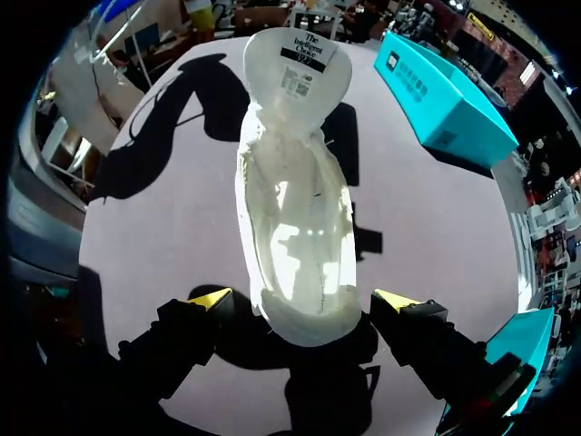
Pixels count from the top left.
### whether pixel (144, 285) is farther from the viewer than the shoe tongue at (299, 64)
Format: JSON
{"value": true}

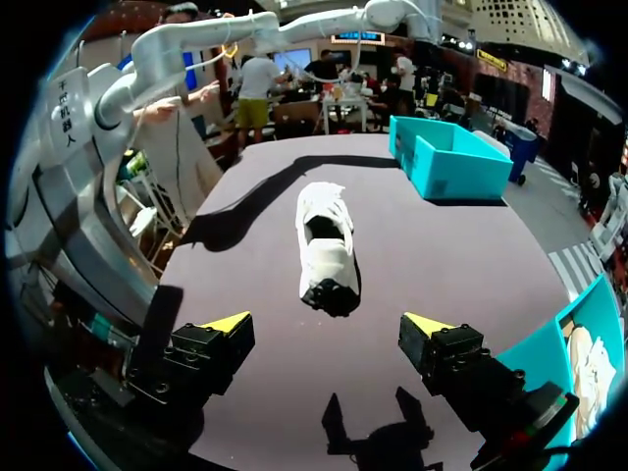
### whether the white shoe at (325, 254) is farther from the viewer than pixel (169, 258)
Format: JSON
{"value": false}

